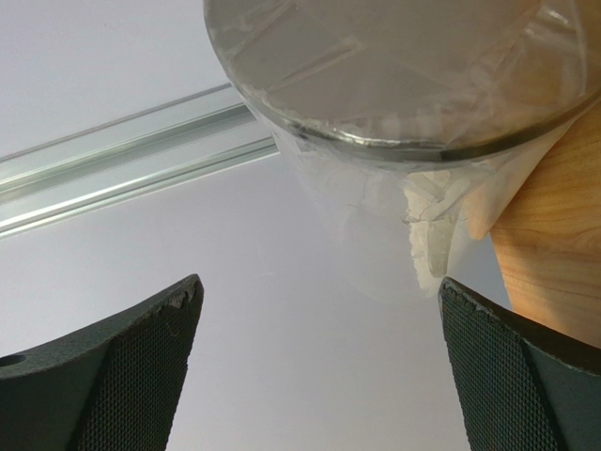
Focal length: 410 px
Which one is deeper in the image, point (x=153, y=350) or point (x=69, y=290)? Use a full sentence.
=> In terms of distance to the camera, between point (x=69, y=290) and point (x=153, y=350) the larger belongs to point (x=69, y=290).
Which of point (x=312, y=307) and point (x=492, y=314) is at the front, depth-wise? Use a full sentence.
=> Point (x=312, y=307) and point (x=492, y=314) differ in depth, and the closer of them is point (x=492, y=314).
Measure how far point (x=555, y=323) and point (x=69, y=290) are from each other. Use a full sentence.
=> The segment joining point (x=555, y=323) and point (x=69, y=290) has a length of 23.3 centimetres.
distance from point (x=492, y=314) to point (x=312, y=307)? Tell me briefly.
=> Point (x=492, y=314) and point (x=312, y=307) sit about 12.8 centimetres from each other.
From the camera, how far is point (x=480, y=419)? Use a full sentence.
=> In this image, the depth of point (x=480, y=419) is roughly 10.4 centimetres.
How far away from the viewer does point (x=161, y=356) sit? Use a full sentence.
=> Seen from the camera, point (x=161, y=356) lies at a depth of 10.9 centimetres.
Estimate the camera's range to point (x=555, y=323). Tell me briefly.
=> Point (x=555, y=323) appears at a camera distance of 11.3 centimetres.
